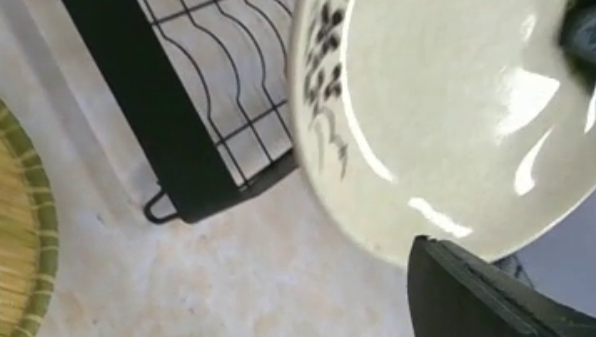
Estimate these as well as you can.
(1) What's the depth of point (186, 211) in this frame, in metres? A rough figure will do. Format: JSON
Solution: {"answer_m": 0.42}
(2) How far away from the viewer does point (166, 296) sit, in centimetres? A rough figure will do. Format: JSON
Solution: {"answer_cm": 43}
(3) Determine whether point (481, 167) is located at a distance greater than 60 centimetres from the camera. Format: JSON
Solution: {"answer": false}
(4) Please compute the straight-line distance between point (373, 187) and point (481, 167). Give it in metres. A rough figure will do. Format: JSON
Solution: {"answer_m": 0.05}
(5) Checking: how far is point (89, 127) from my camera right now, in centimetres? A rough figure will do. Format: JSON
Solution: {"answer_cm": 42}
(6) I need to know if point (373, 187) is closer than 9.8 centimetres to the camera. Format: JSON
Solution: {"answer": false}
